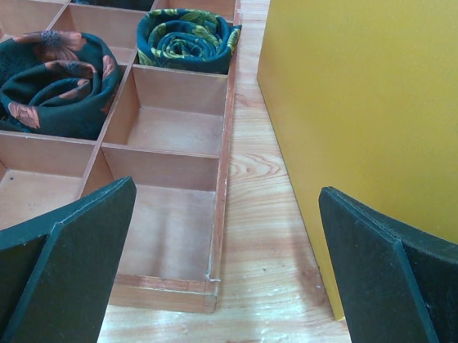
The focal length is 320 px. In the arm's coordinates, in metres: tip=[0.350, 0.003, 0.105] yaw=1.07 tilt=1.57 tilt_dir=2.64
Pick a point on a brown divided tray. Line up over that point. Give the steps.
Brown divided tray: pixel (166, 134)
Where the gripper would land: (221, 232)
Offset right in the picture ≈ -0.051 m
Offset up in the picture ≈ 0.109 m
Picture right, in the arm's axes = (cos(yaw), sin(yaw)) = (cos(1.07), sin(1.07)) = (0.480, 0.877)
Picture up, in the arm's axes = (-sin(yaw), cos(yaw)) = (-0.877, 0.480)
Move = offset right * picture right + offset up * picture up = -0.051 * (0.480, 0.877) + 0.109 * (-0.877, 0.480) = (-0.120, 0.008) m
Goal = tip + move = (0.350, 0.003) + (-0.120, 0.008) = (0.230, 0.011) m
Length of the move = sqrt((-0.120)^2 + 0.008^2) = 0.120 m
Lined up to begin with (within 0.02 m)? 0.120 >= 0.02, so no
